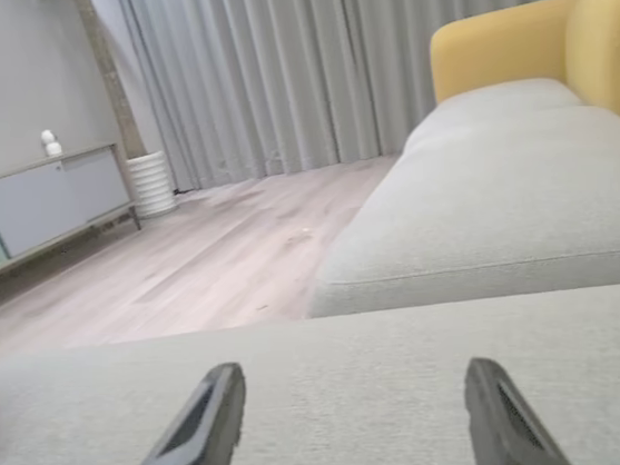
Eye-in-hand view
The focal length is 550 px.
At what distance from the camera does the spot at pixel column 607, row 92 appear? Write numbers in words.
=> Five feet
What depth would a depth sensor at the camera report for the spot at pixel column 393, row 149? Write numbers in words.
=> Thirteen feet
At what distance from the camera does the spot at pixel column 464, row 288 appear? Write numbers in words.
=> Two feet
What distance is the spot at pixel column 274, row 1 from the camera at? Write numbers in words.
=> Thirteen feet
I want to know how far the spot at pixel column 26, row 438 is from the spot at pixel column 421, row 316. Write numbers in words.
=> One foot
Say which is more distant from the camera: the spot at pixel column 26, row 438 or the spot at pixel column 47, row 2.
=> The spot at pixel column 47, row 2
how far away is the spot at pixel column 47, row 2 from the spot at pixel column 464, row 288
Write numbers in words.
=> Twelve feet
